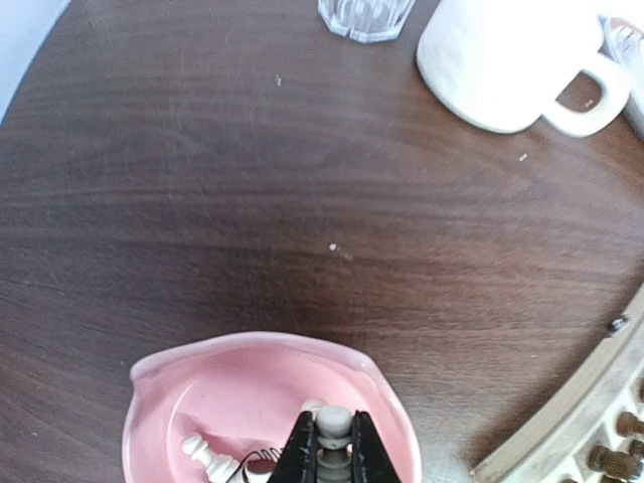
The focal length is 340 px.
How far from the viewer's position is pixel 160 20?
0.656 ft

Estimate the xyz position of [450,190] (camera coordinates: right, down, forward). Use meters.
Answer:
(0.070, -0.035, 0.188)

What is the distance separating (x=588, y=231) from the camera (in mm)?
194

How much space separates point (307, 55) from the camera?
0.20 meters

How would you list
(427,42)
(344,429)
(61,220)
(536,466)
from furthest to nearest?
(427,42) > (61,220) > (536,466) > (344,429)

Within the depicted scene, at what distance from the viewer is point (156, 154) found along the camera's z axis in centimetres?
17.6

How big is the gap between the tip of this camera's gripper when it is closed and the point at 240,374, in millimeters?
67

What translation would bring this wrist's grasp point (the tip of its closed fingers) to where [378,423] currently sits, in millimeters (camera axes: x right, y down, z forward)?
(20, 24, 44)

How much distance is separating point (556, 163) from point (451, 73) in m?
0.10

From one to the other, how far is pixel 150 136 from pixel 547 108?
0.26 meters

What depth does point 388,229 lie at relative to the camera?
0.588ft

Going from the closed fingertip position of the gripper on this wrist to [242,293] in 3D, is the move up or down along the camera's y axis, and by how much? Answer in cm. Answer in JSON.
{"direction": "up", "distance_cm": 3.2}

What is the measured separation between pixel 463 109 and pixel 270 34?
141 millimetres

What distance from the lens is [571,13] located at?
107 millimetres

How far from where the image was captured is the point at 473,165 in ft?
0.63

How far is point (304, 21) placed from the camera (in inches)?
8.18

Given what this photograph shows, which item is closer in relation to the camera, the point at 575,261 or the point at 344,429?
the point at 344,429

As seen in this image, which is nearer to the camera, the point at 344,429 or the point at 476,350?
the point at 344,429

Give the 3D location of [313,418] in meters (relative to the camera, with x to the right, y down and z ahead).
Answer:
(-0.005, 0.047, 0.087)

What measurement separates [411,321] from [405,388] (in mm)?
36

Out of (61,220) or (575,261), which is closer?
(61,220)

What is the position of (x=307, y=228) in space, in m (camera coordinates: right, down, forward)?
(-0.012, -0.012, 0.175)

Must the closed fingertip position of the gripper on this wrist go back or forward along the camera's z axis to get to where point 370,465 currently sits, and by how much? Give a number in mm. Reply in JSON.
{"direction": "back", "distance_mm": 29}

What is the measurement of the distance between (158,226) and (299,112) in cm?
10.4

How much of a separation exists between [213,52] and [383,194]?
0.498 ft

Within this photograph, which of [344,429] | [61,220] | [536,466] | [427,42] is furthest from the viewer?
[427,42]

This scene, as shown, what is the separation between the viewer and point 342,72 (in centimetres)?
19.9
